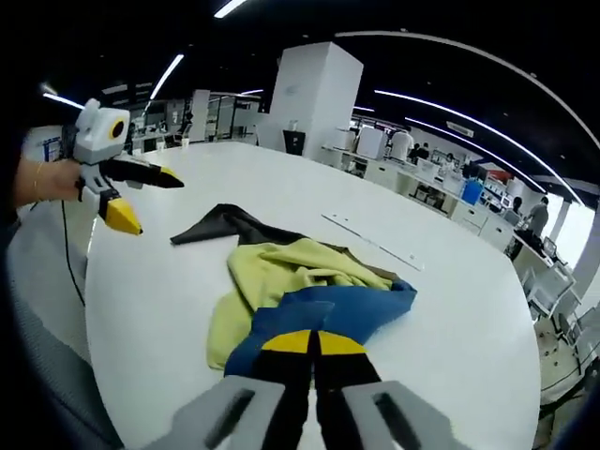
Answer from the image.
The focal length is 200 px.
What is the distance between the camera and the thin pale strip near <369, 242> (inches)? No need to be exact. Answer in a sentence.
The thin pale strip near <369, 242> has a depth from the camera of 18 inches.
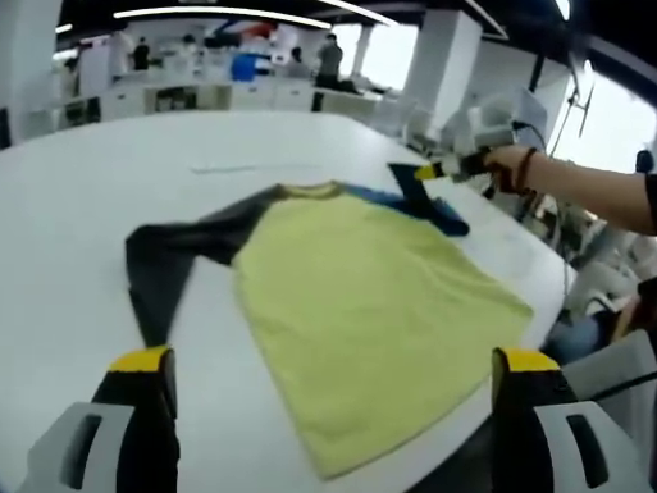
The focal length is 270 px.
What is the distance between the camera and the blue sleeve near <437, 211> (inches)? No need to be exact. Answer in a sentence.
The blue sleeve near <437, 211> has a depth from the camera of 21 inches.
